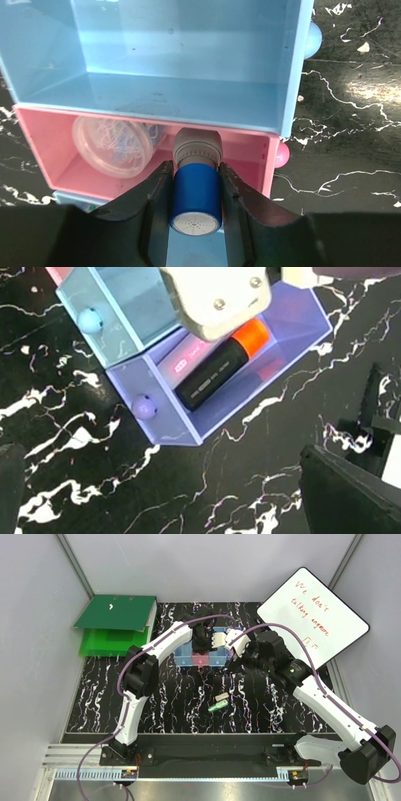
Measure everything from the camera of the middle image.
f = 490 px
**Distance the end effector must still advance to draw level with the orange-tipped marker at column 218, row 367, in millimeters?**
206mm forward.

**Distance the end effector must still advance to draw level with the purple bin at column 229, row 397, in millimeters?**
183mm forward.

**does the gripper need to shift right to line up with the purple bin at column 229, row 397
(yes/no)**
Yes.

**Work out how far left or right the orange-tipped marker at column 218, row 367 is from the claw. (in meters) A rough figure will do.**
Just about 0.05m right.

